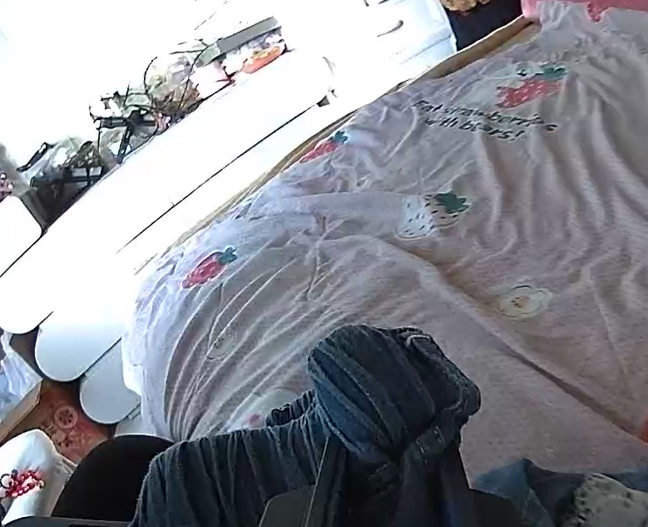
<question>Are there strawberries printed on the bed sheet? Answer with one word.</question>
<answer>Yes</answer>
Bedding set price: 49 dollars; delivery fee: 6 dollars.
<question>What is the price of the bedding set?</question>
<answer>The bedding set costs 49 dollars.</answer>
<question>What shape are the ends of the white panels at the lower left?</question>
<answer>The ends of the white panels are rounded.</answer>
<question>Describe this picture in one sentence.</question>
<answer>A bunched-up piece of dark blue denim is held over a bed with a pale pink, strawberry-patterned sheet, next to white furniture with assorted items on top.</answer>
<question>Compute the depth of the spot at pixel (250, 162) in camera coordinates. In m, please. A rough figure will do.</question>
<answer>~1.5 m</answer>
